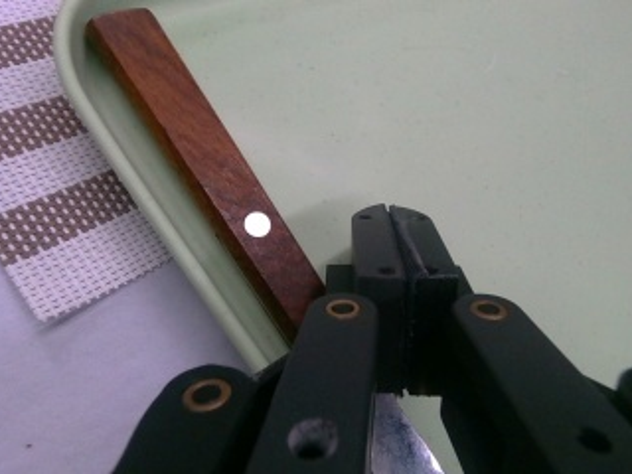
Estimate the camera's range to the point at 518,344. 2.4 in
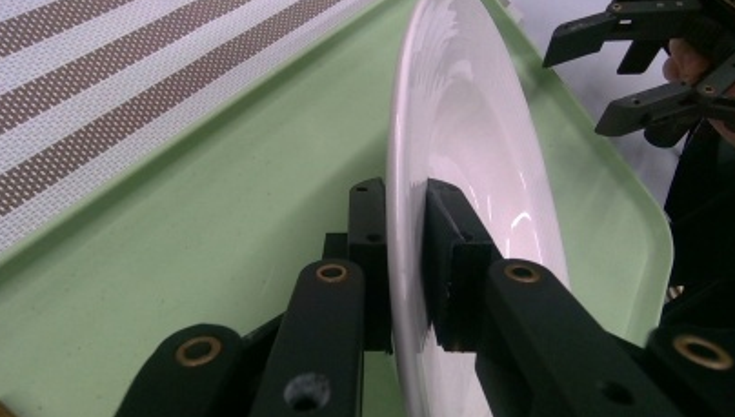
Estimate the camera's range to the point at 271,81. 6.9 in
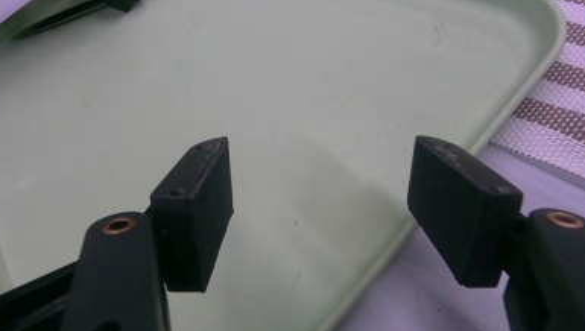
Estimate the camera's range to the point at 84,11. 11.2 in
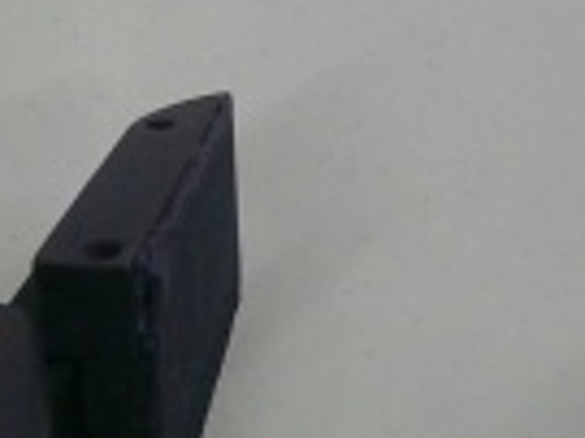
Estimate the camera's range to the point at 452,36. 7.2 in
